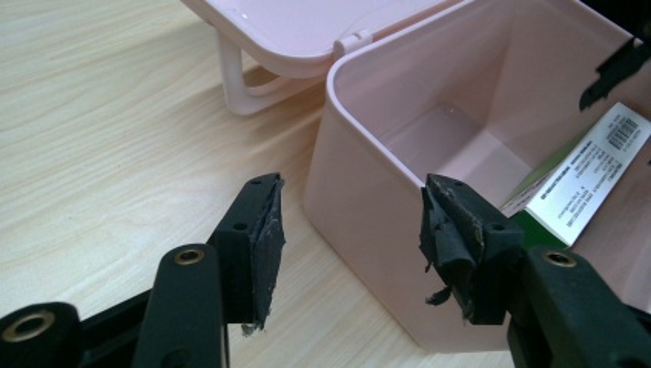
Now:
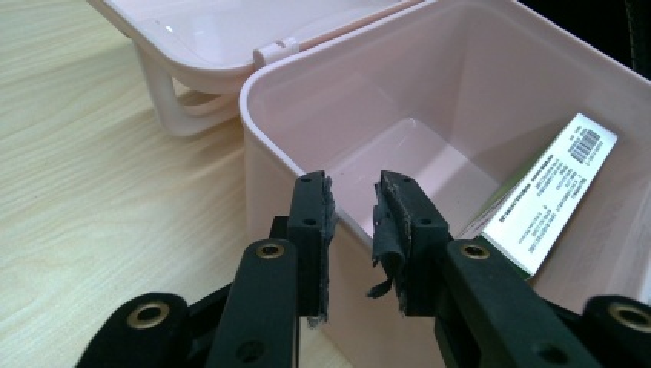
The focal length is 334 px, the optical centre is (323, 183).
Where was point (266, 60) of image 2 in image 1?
[346, 50]
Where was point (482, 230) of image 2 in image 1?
[525, 206]
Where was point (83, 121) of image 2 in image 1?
[152, 99]
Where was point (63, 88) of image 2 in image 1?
[132, 68]
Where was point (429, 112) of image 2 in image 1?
[467, 98]
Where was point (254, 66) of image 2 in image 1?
[332, 55]
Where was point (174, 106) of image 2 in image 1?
[239, 87]
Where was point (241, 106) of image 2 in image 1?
[329, 91]
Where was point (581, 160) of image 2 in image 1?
[618, 146]
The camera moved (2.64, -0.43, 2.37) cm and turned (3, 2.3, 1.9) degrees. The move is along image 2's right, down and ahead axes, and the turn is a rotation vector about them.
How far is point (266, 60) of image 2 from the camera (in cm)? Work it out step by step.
Same point in image 1: (346, 50)
Lens distortion: small
Without the rotation = (346, 50) rotated by (-3, -2.3, -1.9) degrees = (328, 70)
Disparity in x = 328 - 266 = 62 px
Pixels from centre = 328 - 323 = 5 px
Depth = (focal length × move right - pixels from centre × move ahead) / disparity = (334 × 2.64 - 5 × 2.37) / 62 = (881.76 - 11.85) / 62 = 869.91 / 62 = 14.0 cm
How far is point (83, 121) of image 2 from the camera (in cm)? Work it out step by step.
Same point in image 1: (152, 99)
Lens distortion: small
Without the rotation = (152, 99) rotated by (-3, -2.3, -1.9) degrees = (134, 122)
Disparity in x = 134 - 83 = 51 px
Pixels from centre = 134 - 323 = -189 px
Depth = (focal length × move right - pixels from centre × move ahead) / disparity = (334 × 2.64 - (-189) × 2.37) / 51 = (881.76 - (-447.93)) / 51 = 1329.69 / 51 = 26.1 cm
